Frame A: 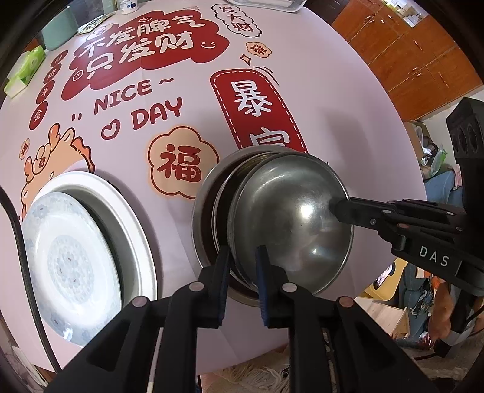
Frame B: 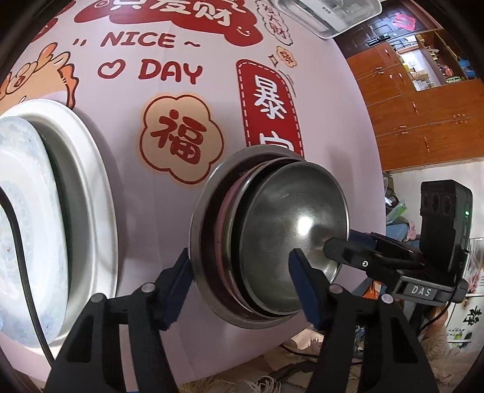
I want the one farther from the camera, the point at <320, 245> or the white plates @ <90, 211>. The point at <320, 245>, it's more distant.
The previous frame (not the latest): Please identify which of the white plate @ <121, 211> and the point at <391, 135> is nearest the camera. Closer: the white plate @ <121, 211>
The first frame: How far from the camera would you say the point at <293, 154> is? 13.7cm, roughly.
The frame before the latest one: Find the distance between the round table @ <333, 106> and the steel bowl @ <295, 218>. The distance is about 25.7cm.
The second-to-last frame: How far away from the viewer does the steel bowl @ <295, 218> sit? The steel bowl @ <295, 218> sits about 14.6cm away.
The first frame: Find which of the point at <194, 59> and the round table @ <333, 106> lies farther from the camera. Looks like the round table @ <333, 106>.
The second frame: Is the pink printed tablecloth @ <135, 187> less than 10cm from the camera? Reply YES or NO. NO.
